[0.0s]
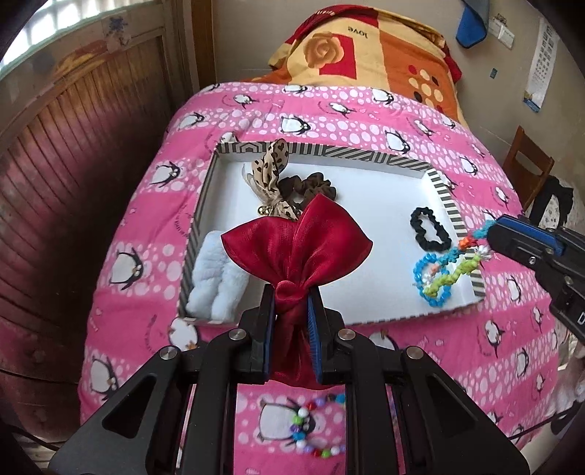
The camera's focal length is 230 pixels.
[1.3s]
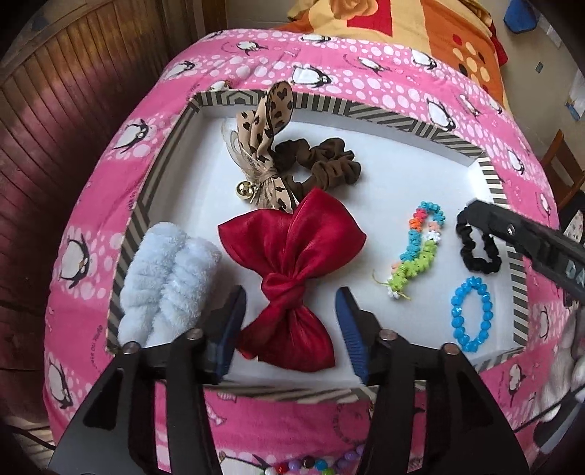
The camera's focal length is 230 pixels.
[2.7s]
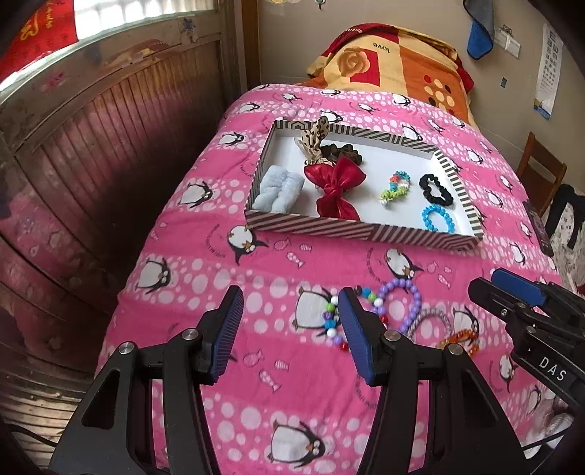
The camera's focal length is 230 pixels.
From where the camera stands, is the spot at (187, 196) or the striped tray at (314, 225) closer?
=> the striped tray at (314, 225)
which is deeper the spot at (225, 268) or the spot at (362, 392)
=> the spot at (225, 268)
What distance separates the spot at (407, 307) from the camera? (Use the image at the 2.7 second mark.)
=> 8.5 inches
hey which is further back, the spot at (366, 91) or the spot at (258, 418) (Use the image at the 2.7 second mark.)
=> the spot at (366, 91)
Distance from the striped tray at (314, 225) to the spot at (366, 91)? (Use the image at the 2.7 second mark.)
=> 19.3 inches
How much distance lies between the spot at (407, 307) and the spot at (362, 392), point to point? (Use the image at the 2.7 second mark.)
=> 4.1 inches
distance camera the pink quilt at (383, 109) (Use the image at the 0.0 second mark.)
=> 15.2 inches
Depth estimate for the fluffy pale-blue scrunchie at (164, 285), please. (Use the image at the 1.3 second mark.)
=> 4.1 inches
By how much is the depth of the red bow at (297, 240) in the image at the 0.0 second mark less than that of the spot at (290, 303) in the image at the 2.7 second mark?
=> 4.2 inches
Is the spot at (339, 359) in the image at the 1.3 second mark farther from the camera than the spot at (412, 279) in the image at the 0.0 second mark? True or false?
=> false
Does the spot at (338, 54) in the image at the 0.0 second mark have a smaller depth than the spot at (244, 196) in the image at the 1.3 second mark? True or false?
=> false
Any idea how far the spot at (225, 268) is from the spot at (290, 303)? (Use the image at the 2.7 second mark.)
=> 3.1 inches
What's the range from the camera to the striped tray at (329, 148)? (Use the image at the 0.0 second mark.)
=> 11.1 inches
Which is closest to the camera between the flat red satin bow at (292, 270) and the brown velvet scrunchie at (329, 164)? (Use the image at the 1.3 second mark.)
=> the flat red satin bow
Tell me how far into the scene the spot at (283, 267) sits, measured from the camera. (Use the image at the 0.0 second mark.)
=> 4.5 inches
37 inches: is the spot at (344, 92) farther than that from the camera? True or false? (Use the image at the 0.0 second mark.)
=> false
